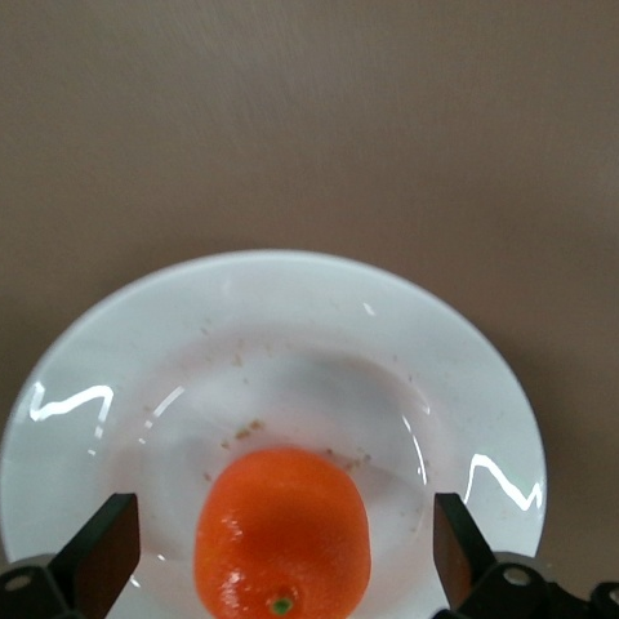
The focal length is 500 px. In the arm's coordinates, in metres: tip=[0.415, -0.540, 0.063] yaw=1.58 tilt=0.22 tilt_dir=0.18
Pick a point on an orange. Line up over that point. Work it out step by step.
Orange: pixel (281, 548)
Going straight down, the gripper lands at: (289, 456)
Gap right in the image ≈ -0.003 m
Gap up in the image ≈ -0.019 m
Image right, in the arm's axes = (cos(yaw), sin(yaw)) = (cos(1.58), sin(1.58)) = (-0.009, 1.000)
Image up, in the arm's axes = (-sin(yaw), cos(yaw)) = (-1.000, -0.009)
Move = gap right × image right + gap up × image up = -0.003 × (-0.009, 1.000) + (-0.019) × (-1.000, -0.009) = (0.019, -0.003) m
New position = tip + move = (0.415, -0.540) + (0.019, -0.003) = (0.434, -0.543) m
Distance to move = √(0.019² + (-0.003)²) = 0.019 m
Lined up already (within 0.02 m)? 0.019 < 0.02, so yes
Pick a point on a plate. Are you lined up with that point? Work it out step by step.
Plate: pixel (227, 355)
Going straight down, the gripper lands at: (289, 456)
Gap right in the image ≈ -0.026 m
Gap up in the image ≈ 0.028 m
Image right, in the arm's axes = (cos(yaw), sin(yaw)) = (cos(1.58), sin(1.58)) = (-0.009, 1.000)
Image up, in the arm's axes = (-sin(yaw), cos(yaw)) = (-1.000, -0.009)
Move = gap right × image right + gap up × image up = -0.026 × (-0.009, 1.000) + 0.028 × (-1.000, -0.009) = (-0.028, -0.026) m
New position = tip + move = (0.415, -0.540) + (-0.028, -0.026) = (0.387, -0.566) m
Distance to move = √((-0.028)² + (-0.026)²) = 0.038 m
Lined up (within 0.02 m)? 0.038 ≥ 0.02, so no
